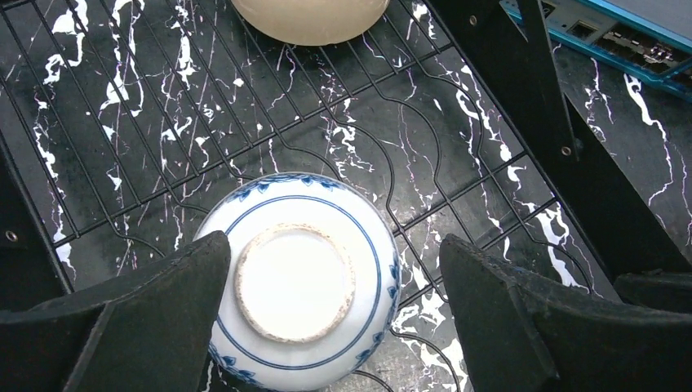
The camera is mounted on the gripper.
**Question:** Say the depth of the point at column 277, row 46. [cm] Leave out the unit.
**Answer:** 25.4

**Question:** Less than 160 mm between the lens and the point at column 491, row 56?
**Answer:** no

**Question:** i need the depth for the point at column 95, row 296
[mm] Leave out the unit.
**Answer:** 82

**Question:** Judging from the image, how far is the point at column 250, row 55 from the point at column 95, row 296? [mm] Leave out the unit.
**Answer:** 210

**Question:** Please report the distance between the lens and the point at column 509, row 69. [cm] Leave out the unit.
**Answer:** 20.9

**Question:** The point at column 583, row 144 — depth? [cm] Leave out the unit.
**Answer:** 19.3

